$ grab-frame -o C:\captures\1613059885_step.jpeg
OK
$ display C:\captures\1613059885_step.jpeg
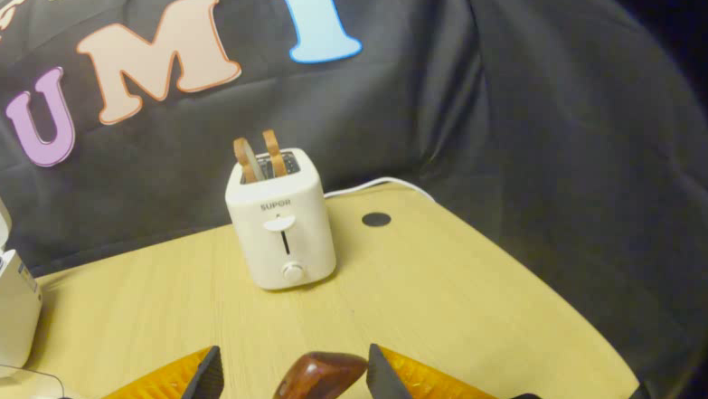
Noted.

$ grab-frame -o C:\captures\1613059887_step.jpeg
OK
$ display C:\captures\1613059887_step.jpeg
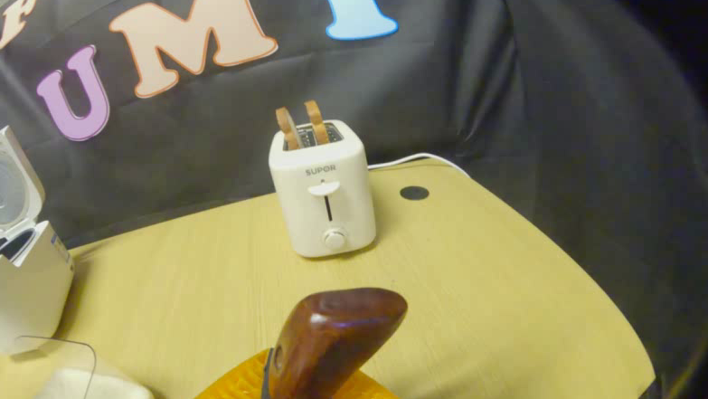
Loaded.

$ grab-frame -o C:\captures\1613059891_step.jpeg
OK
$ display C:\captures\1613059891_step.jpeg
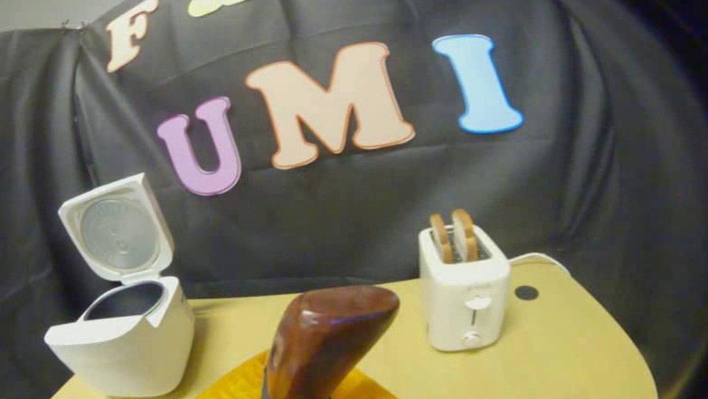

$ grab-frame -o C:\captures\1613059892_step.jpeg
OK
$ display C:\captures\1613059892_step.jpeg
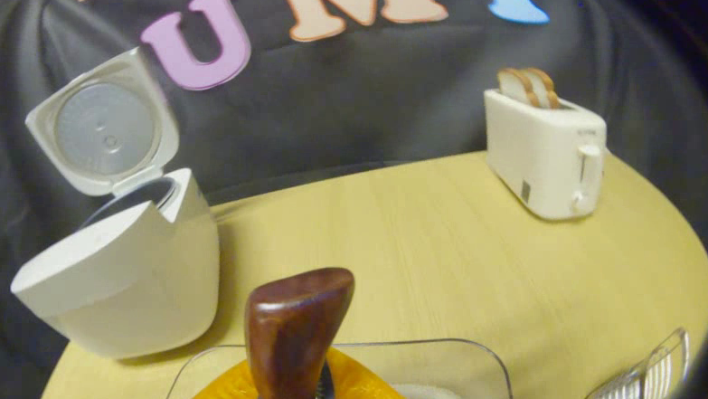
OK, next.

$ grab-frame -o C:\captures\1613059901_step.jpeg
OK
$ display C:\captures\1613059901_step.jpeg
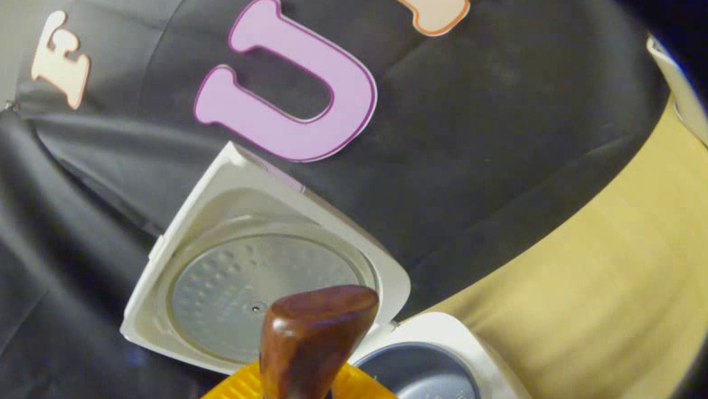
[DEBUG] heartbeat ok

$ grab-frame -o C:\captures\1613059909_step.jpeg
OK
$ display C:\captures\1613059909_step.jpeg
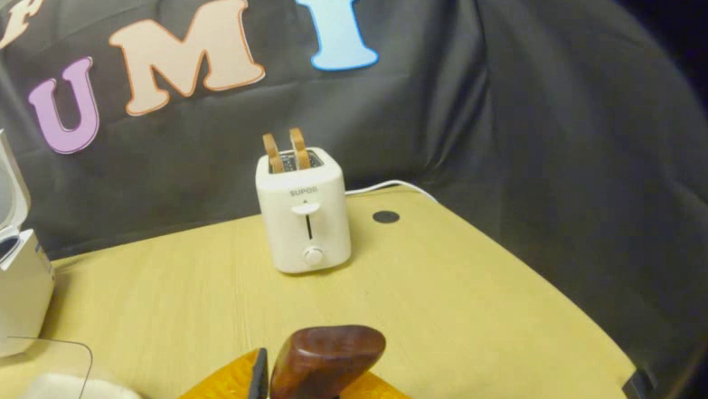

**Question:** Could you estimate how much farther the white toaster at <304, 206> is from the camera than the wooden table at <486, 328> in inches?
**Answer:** 3.3 in

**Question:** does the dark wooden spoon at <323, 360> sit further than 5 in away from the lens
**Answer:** no

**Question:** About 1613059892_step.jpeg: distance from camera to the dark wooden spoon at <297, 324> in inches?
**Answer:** 2.7 in

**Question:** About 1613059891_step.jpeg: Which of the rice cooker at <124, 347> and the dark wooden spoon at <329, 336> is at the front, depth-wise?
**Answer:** the dark wooden spoon

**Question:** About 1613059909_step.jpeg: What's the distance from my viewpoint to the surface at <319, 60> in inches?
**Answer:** 25.7 in

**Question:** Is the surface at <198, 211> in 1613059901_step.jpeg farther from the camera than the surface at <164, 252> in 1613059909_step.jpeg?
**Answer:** no

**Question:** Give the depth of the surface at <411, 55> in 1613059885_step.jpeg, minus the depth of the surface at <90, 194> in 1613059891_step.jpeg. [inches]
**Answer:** 9.2 in

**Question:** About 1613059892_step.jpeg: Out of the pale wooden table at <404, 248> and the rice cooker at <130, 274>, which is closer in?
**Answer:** the rice cooker

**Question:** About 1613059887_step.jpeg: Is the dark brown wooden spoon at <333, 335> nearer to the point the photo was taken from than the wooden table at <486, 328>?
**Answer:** yes

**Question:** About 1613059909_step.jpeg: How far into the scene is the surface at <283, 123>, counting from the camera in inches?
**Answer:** 26.9 in

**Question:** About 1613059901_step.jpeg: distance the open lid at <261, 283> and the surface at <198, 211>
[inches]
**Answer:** 3.1 in

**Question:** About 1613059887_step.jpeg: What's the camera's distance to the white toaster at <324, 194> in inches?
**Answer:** 14.1 in

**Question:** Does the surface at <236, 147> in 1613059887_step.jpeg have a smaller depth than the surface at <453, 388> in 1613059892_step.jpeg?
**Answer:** no

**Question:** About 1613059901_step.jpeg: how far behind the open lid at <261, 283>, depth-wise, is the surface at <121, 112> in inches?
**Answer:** 7.4 in

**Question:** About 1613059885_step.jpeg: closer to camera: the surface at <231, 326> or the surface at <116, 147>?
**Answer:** the surface at <231, 326>

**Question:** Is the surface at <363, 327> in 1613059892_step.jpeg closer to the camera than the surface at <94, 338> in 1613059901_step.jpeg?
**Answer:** yes

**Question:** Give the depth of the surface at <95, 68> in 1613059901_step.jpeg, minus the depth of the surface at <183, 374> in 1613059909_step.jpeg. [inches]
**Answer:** 3.9 in

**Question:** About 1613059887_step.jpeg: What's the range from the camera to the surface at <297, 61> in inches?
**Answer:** 23.5 in

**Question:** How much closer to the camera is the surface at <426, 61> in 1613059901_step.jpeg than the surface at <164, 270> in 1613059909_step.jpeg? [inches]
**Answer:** 3.2 in

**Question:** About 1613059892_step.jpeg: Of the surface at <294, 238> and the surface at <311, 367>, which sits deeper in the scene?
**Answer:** the surface at <294, 238>

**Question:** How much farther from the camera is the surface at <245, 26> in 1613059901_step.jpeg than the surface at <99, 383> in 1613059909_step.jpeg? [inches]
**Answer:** 6.5 in

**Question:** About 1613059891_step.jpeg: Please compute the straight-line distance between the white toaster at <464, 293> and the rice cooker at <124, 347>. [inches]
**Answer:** 19.7 in

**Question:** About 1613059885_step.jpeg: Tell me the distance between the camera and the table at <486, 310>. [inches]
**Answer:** 12.8 in

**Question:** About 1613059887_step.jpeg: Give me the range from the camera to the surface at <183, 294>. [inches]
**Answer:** 14.1 in

